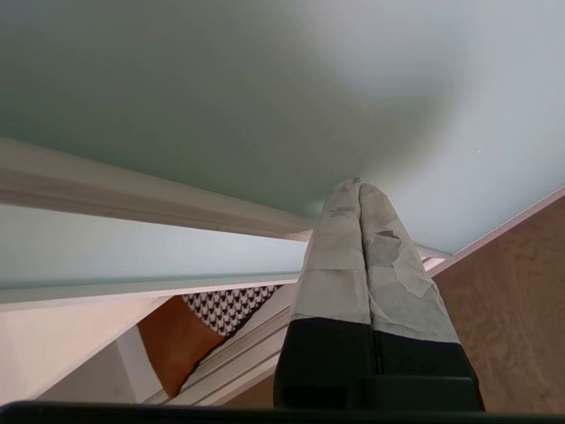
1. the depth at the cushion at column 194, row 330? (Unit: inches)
31.7 inches
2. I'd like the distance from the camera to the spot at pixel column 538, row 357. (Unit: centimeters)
67.1 centimeters
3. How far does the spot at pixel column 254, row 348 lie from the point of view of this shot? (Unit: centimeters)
86.5 centimeters
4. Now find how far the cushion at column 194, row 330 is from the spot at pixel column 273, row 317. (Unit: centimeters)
17.1 centimeters
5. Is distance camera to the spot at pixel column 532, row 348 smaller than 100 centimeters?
yes
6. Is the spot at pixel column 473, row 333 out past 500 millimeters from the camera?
yes
